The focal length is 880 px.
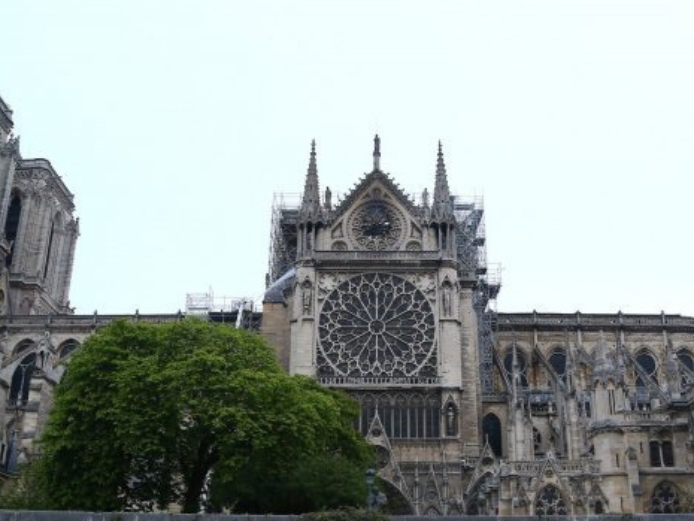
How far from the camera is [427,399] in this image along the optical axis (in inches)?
1566

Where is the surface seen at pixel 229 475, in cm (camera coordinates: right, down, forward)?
(-327, 596, 2437)

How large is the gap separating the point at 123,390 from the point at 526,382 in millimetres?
28657

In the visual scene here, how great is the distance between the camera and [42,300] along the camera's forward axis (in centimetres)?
6489

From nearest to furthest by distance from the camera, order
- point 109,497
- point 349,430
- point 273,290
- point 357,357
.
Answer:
point 109,497 → point 349,430 → point 357,357 → point 273,290

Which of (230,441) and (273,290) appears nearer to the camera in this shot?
(230,441)

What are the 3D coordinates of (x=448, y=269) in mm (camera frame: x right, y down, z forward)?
(4860, 441, 42357)

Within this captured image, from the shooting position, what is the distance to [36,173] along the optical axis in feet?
224

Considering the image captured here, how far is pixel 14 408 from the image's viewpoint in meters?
46.7

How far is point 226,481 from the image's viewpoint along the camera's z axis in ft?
80.0

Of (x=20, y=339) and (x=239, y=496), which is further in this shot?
(x=20, y=339)

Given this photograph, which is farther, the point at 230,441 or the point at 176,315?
the point at 176,315

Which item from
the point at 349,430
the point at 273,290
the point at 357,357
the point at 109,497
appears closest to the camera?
the point at 109,497

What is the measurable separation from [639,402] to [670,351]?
31.5ft

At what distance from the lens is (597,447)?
1378 inches

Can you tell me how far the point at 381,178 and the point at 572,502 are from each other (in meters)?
19.2

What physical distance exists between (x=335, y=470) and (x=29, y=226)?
1902 inches

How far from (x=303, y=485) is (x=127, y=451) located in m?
4.91

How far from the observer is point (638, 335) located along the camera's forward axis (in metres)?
50.6

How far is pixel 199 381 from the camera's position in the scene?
25.7m

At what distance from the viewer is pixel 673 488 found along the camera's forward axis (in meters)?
34.2

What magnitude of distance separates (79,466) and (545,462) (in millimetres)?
17793

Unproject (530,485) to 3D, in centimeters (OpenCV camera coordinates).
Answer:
(700, 860, 3355)
